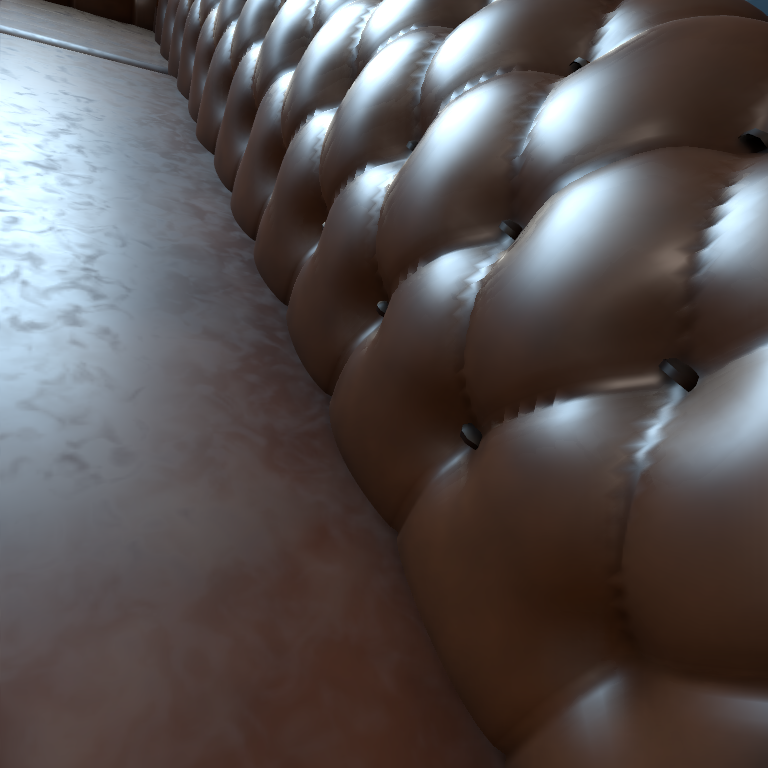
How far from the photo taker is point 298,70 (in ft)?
1.908

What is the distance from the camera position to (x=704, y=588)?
0.668 ft

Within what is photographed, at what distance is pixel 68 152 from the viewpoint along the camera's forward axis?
714 mm

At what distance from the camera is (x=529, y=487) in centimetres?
27.0

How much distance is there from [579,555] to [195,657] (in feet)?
0.639

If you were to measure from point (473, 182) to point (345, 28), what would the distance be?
11.92 inches

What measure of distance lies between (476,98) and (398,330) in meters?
0.160

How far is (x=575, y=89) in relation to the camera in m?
0.323

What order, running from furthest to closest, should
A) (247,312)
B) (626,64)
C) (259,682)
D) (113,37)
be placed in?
1. (113,37)
2. (247,312)
3. (626,64)
4. (259,682)

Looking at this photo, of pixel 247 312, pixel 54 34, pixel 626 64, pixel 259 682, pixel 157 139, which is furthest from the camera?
pixel 54 34

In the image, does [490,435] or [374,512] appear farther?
[374,512]

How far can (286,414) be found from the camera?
452 millimetres

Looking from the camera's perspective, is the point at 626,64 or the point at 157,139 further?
the point at 157,139

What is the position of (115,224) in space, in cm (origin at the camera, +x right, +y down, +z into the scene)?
(-28.8, -17.1, 60.7)

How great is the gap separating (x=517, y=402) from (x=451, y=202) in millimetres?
146

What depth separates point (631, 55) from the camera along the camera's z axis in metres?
0.313

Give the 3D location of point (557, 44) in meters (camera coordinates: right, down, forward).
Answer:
(0.117, -0.230, 0.383)

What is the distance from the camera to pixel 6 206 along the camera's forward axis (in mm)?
566

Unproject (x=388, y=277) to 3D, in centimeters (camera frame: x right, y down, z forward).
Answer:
(0.3, -7.8, 41.5)

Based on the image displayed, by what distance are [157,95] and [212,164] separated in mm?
318

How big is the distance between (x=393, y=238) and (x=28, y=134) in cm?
59.9

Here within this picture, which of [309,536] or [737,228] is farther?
[309,536]

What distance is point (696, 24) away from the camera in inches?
12.37
